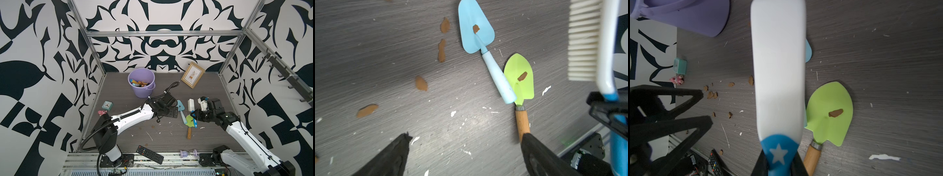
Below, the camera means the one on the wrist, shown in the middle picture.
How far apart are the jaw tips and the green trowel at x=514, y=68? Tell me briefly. Distance from the claw tips to the green trowel at x=514, y=68 is estimated at 20.2 cm.
